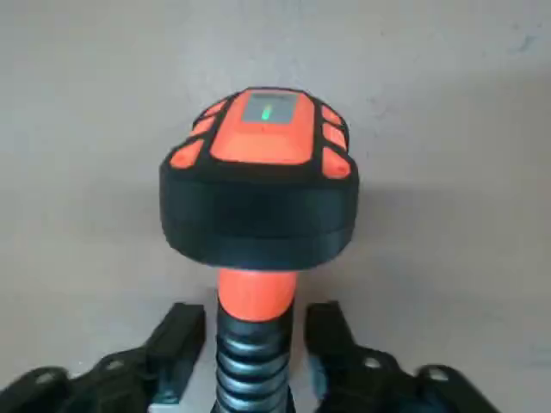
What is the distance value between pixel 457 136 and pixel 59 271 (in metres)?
0.24

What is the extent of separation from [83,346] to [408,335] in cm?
19.6

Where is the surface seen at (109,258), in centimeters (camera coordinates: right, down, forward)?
(-9.8, 2.8, 19.3)

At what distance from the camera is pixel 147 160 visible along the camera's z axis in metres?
0.18

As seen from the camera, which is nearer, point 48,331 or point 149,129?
point 149,129

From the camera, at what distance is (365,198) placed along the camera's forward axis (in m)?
0.18

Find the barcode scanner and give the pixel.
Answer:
[258, 185]

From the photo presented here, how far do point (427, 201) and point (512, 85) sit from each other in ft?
0.24

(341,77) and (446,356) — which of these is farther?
(446,356)

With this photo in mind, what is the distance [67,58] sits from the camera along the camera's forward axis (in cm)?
17.6

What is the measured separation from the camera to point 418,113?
176 millimetres

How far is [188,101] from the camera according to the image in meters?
0.18

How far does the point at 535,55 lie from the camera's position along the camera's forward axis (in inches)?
6.69

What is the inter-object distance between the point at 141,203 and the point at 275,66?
105 mm

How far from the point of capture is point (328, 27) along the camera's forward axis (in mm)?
171

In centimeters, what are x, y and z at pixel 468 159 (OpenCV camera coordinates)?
(10.3, -2.7, 17.9)

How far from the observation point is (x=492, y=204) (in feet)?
0.60
